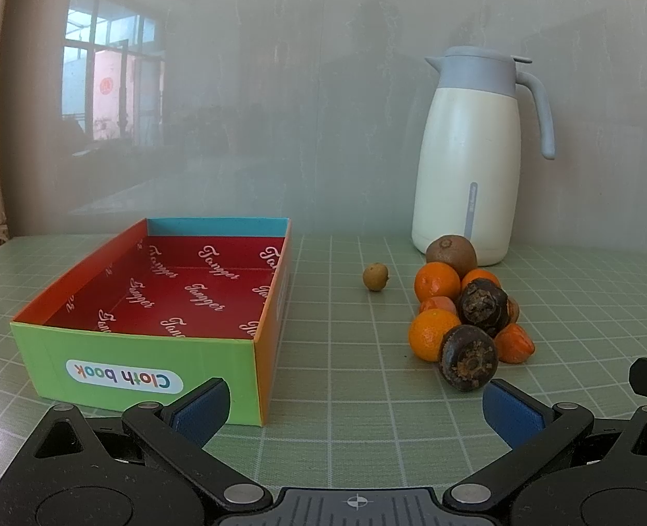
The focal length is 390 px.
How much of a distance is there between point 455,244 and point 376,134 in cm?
23.7

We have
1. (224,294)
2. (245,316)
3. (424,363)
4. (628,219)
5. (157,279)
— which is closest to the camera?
(424,363)

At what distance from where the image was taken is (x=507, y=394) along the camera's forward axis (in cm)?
10.9

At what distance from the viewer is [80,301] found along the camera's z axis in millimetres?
266

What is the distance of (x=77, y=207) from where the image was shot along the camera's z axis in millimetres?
565

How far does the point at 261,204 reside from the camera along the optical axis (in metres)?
0.556

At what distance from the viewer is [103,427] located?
8.2 centimetres

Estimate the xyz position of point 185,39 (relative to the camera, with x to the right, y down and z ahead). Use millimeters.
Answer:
(-208, -329, 477)

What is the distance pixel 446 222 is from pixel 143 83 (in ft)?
1.576

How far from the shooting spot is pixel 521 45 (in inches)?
17.75

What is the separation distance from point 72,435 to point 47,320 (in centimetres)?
19.3

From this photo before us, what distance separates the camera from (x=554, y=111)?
1.573ft

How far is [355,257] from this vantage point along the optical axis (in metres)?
0.454

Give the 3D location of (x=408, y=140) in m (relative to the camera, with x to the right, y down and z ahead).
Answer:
(0.116, -0.173, 0.515)

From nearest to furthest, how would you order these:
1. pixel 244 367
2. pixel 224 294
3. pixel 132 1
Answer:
pixel 244 367, pixel 224 294, pixel 132 1

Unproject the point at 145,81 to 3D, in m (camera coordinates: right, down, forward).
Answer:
(-0.273, -0.276, 0.498)

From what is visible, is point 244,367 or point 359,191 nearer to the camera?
point 244,367

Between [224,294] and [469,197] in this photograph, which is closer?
[224,294]

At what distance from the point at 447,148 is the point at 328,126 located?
0.594 feet

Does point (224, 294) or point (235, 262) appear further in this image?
point (235, 262)

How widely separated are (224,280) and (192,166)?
9.64 inches

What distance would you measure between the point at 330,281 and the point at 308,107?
0.263 metres

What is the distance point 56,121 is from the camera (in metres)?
0.516
